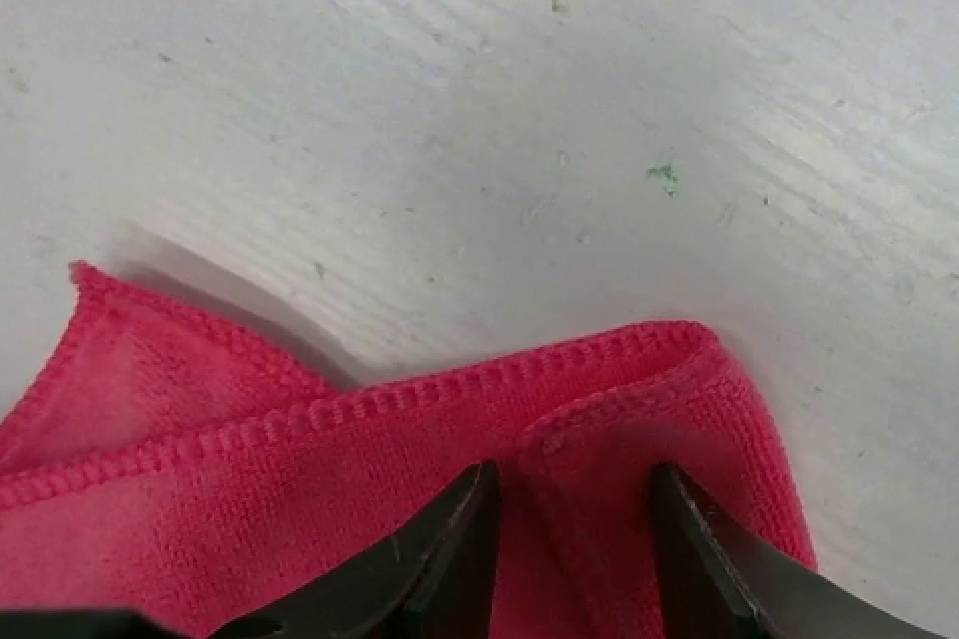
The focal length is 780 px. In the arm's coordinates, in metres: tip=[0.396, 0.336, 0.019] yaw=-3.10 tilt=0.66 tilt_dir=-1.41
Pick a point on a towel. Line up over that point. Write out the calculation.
Towel: pixel (175, 475)
Where the gripper would land: (574, 483)
Offset right in the picture ~ -0.073 m
Offset up in the picture ~ 0.003 m
Picture right, in the arm's axes = (cos(yaw), sin(yaw)) = (cos(-3.10), sin(-3.10)) = (-0.999, -0.042)
Picture up, in the arm's axes = (-sin(yaw), cos(yaw)) = (0.042, -0.999)
Move = offset right * picture right + offset up * picture up = -0.073 * (-0.999, -0.042) + 0.003 * (0.042, -0.999) = (0.073, 0.000) m
Target = tip + move = (0.396, 0.336) + (0.073, 0.000) = (0.469, 0.336) m
Distance to move = sqrt(0.073**2 + 0.000**2) = 0.073 m
Lined up to begin with (within 0.02 m)? 0.073 >= 0.02, so no
